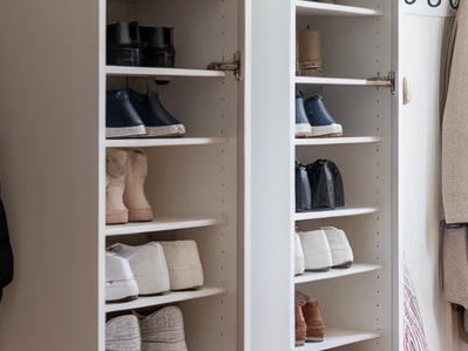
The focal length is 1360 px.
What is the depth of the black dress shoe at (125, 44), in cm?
285.7
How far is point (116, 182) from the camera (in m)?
2.854
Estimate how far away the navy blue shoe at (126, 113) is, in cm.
282.2
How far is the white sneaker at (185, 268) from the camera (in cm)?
296.5
